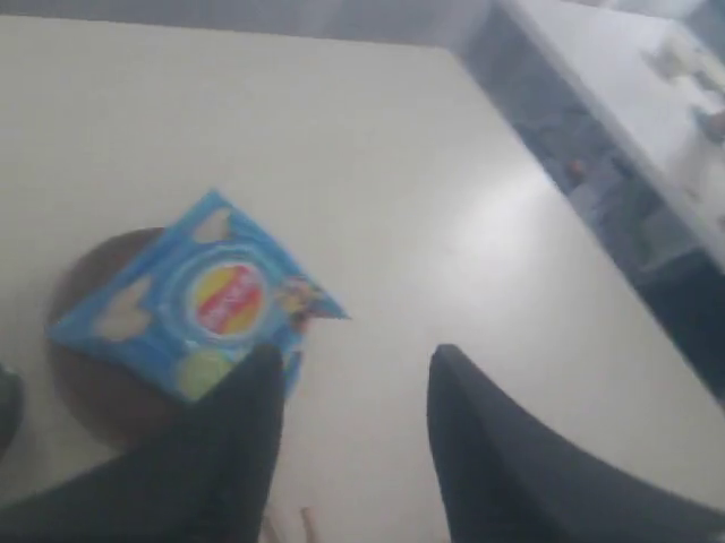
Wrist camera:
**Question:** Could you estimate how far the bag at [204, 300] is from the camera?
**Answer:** 31.2cm.

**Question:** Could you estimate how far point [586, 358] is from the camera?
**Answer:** 54.3cm.

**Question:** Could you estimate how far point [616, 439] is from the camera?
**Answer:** 50.6cm.

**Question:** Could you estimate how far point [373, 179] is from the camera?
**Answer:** 52.5cm.

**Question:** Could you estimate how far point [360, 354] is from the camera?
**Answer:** 41.4cm.

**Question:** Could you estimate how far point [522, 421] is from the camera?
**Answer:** 8.5cm.

